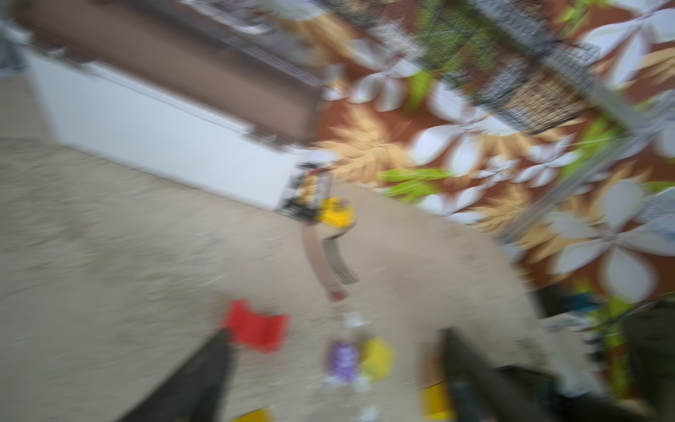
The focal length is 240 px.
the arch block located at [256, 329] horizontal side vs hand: left
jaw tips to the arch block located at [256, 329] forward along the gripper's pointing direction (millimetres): 118
